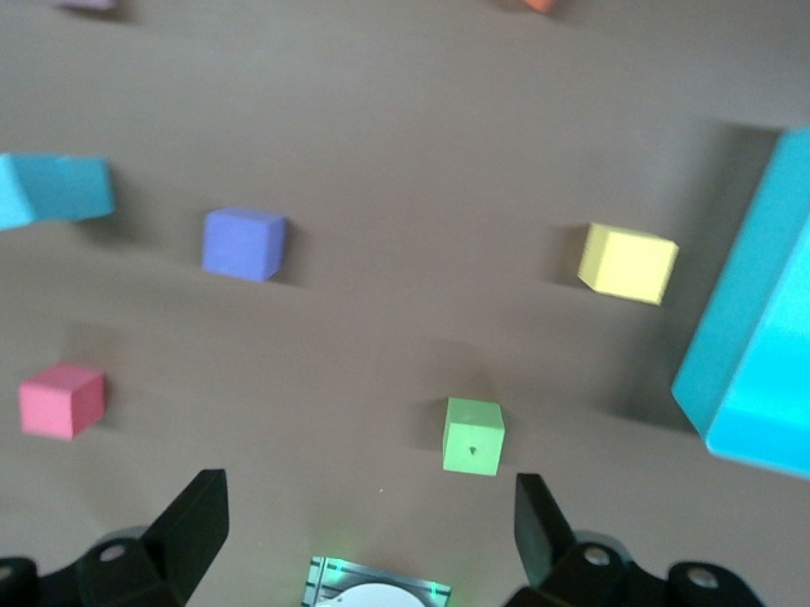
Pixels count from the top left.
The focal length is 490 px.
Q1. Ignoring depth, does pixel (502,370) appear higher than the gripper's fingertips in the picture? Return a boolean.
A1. True.

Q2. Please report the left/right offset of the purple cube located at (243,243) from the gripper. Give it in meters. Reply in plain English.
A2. The left/right displacement of the purple cube located at (243,243) relative to the tool tip is 0.148 m left.

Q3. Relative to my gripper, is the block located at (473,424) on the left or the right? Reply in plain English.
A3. In the photo, the block located at (473,424) is found to the right of the gripper.

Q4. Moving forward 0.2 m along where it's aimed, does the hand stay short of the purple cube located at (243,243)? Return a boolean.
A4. true

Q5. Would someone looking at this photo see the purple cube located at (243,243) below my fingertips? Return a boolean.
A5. False.

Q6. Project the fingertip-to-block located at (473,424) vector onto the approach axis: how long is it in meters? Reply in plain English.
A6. Looking down the gripper's axis, the fingertips are behind the block located at (473,424) by 0.366 m.

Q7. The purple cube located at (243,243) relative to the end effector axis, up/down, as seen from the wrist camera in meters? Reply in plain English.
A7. To line the gripper up with the purple cube located at (243,243) in its own frame, it must move 0.083 m up.

